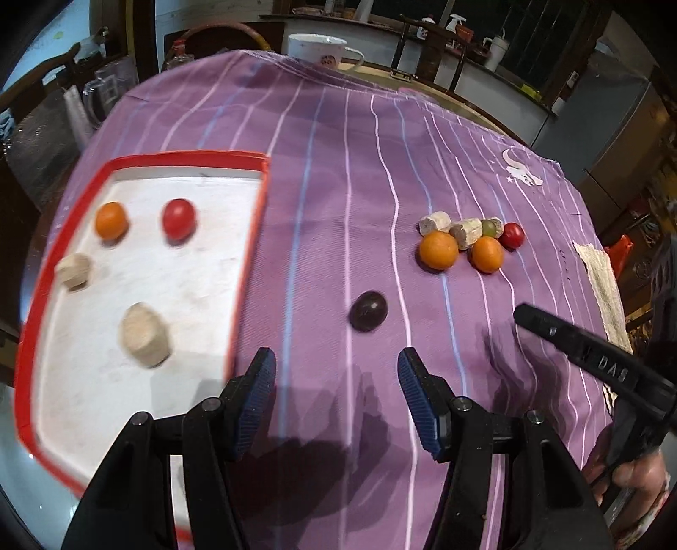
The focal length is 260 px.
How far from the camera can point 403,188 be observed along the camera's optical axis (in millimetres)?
255

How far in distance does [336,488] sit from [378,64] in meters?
1.053

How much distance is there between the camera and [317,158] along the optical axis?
25.5 centimetres

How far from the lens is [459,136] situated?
0.379 metres

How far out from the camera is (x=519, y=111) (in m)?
1.094

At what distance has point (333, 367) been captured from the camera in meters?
0.164

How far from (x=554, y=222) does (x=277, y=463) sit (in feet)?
1.666

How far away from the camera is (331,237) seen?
0.687 ft

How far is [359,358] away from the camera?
0.560 ft

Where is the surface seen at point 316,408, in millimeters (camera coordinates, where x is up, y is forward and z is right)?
(-77, 149, -13)

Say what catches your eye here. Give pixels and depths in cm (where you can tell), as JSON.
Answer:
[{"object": "red-rimmed tray", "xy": [185, 159], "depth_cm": 20.3}, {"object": "dark round fruit", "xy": [368, 311], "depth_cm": 16.9}, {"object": "green grape", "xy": [489, 227], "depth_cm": 23.5}, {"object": "white mug", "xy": [321, 49]}, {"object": "purple striped cloth", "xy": [338, 178], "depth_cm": 24.2}]

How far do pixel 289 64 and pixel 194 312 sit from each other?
1.313 ft

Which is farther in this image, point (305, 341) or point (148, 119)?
point (148, 119)

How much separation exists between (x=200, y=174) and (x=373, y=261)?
190 mm

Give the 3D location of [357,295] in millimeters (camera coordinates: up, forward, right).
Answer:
(-8, 193, 15)

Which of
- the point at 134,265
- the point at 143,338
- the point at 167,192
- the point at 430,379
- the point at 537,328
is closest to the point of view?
the point at 430,379

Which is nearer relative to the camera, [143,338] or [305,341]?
[143,338]

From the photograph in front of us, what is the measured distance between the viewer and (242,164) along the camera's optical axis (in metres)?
0.214
